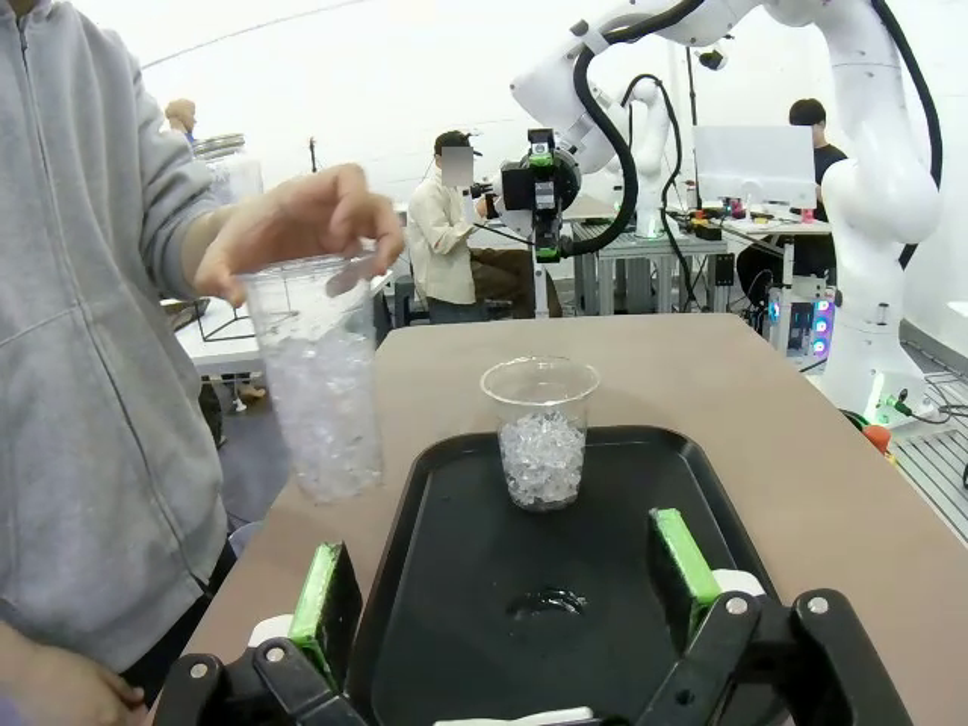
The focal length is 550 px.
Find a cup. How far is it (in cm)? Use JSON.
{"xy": [530, 446], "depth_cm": 40.5}
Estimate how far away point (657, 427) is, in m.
0.51
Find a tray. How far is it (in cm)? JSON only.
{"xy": [505, 613], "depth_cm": 33.6}
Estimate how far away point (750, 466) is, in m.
0.46
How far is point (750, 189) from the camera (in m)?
2.27
